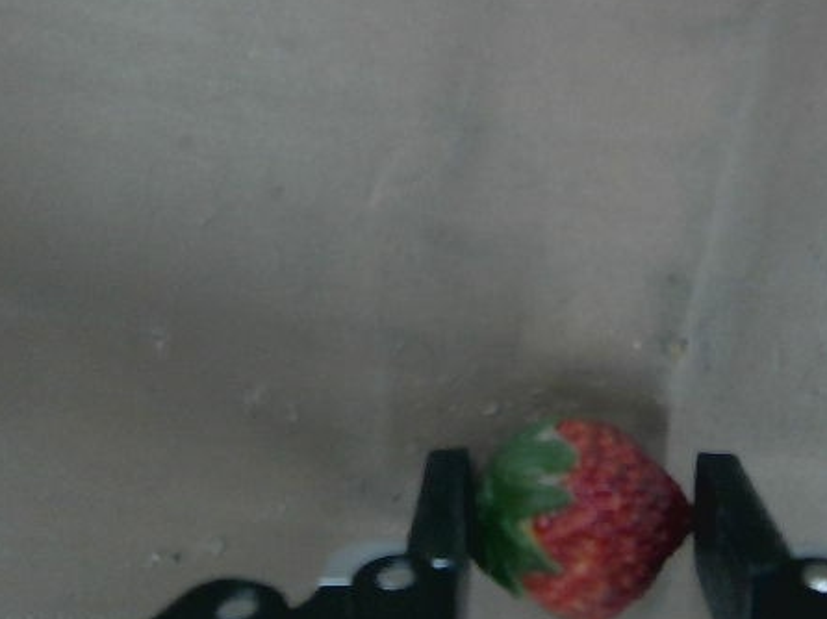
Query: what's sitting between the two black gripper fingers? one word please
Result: strawberry
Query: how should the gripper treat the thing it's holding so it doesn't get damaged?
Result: keep the squeeze light and move slowly, since soft fruit bruises easily.
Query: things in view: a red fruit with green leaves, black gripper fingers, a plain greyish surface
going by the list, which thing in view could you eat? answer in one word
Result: fruit
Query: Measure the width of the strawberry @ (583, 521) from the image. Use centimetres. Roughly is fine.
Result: 3 cm
